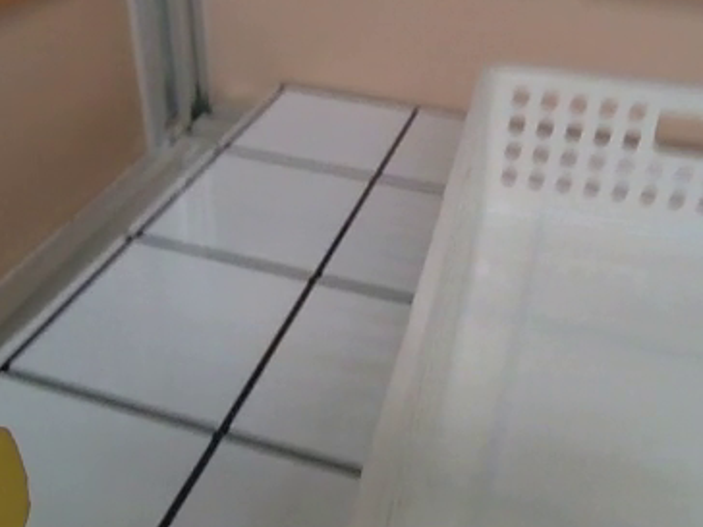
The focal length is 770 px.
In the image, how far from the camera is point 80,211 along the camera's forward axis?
0.47 metres

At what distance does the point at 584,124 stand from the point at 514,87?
4.1 centimetres

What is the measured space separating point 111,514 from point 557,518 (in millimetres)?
152

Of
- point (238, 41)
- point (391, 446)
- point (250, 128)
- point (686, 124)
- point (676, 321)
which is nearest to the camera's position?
point (391, 446)

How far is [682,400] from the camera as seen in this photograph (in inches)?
12.19

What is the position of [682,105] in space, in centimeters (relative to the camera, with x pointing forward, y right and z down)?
(36.7, 16.5, -7.9)

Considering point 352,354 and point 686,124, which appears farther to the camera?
point 686,124

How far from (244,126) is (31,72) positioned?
13.2cm

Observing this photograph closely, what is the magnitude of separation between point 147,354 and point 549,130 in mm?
229

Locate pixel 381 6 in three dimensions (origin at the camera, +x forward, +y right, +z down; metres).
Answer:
(0.493, 0.020, -0.170)

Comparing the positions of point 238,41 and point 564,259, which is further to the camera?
point 238,41

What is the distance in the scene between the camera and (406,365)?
0.21 metres

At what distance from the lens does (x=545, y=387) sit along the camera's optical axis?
31.5cm

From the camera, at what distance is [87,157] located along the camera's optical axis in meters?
0.48

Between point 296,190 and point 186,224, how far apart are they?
6.6cm

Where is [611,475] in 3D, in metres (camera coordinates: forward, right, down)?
(0.280, 0.095, 0.077)

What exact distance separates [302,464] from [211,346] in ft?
0.24

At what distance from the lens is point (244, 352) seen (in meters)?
0.33

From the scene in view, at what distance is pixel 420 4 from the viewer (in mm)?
484

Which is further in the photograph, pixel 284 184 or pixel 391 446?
pixel 284 184

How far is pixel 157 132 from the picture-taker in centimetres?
54.6

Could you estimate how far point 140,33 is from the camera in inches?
20.23

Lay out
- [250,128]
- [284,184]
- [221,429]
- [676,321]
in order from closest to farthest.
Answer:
[221,429]
[676,321]
[284,184]
[250,128]
